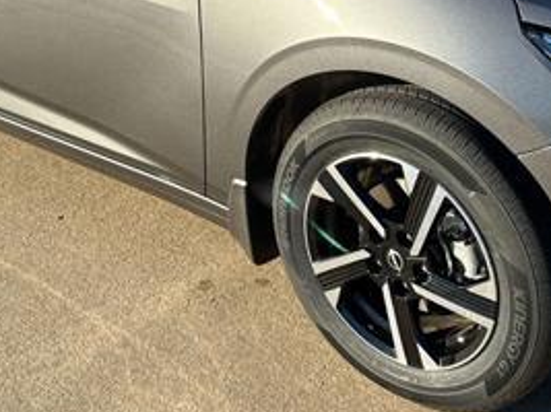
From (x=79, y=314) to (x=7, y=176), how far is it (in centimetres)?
94

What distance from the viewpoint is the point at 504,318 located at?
2250mm

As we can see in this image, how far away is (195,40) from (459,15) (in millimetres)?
739

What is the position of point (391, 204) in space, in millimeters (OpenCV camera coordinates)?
(260, -3, 2427)

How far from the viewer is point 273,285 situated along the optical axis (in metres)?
3.04

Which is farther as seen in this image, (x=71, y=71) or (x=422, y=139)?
(x=71, y=71)

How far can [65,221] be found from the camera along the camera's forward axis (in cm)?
342

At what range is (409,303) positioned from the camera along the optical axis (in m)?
2.48

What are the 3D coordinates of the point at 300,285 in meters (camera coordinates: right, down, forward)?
(0.06, 0.19, 2.67)

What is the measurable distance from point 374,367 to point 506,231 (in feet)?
1.92

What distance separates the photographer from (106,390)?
105 inches

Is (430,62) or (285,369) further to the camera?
(285,369)

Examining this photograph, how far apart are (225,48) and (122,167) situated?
64 cm

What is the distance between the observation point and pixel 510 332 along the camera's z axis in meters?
2.25

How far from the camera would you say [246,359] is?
2742mm

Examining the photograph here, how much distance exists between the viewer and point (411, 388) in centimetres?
250

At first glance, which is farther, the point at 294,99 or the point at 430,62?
the point at 294,99

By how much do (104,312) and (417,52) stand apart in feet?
4.14

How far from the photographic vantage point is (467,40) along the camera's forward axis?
206 centimetres

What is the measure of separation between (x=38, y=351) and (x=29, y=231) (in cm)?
64

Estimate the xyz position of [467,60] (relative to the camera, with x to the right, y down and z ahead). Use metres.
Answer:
(0.37, -0.28, 2.06)
